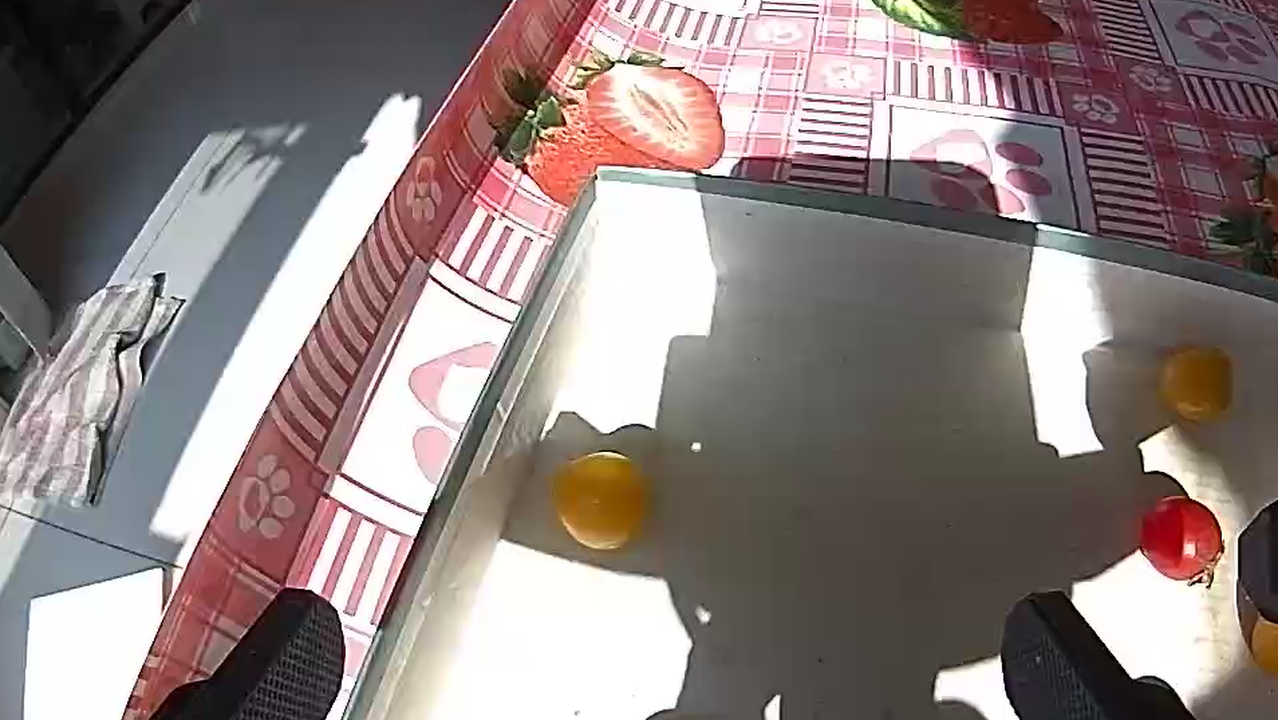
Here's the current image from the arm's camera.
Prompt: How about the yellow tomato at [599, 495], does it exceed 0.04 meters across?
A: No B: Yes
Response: A

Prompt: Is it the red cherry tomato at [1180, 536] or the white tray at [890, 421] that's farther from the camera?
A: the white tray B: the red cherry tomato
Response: A

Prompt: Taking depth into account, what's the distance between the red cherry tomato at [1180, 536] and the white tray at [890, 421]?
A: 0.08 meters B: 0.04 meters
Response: A

